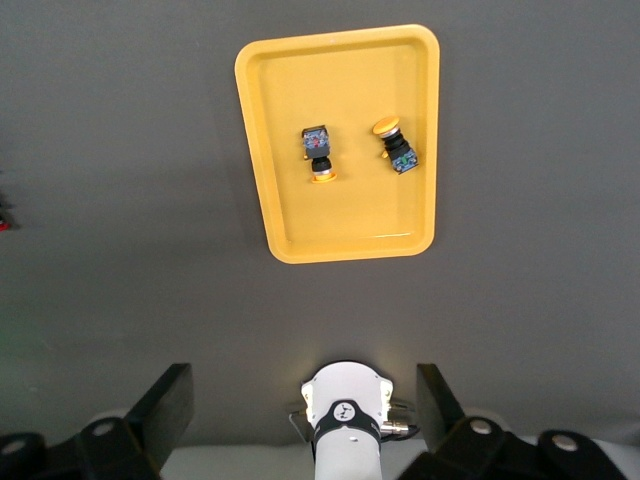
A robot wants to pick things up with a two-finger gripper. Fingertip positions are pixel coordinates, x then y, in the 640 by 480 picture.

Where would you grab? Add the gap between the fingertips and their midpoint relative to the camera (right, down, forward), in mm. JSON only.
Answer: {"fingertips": [[375, 155], [412, 134]], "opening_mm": 60, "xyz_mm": [103, -141, 566]}

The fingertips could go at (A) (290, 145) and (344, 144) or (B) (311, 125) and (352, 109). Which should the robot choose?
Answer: A

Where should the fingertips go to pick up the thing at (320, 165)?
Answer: [[298, 156], [336, 148]]

